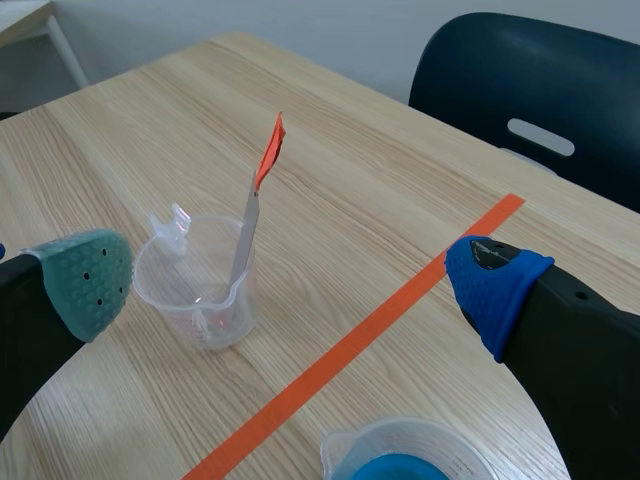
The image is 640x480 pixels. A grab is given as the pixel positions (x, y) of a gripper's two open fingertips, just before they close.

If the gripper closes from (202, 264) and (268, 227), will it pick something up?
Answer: Yes

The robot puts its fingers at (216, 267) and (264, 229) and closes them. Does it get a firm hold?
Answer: Yes

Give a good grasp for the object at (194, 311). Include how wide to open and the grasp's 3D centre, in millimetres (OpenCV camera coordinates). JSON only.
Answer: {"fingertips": [[197, 173], [321, 155]], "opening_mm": 80, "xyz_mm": [-43, -47, 251]}

